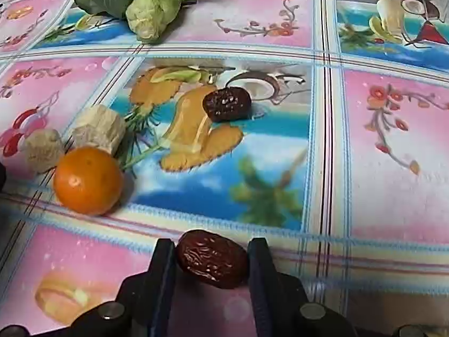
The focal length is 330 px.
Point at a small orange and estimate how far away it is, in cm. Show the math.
Pixel: (88, 179)
Edges: (78, 212), (99, 148)
Size in pixels = √((99 − 78)² + (212 − 148)²) = 67 px
True size ≈ 2.8 cm
Depth = focal length × true size ÷ size in pixels = 330 × 2.8 ÷ 67 = 13.8 cm
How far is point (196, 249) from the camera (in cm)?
10.6
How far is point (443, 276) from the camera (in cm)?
10.4
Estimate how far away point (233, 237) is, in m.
0.129
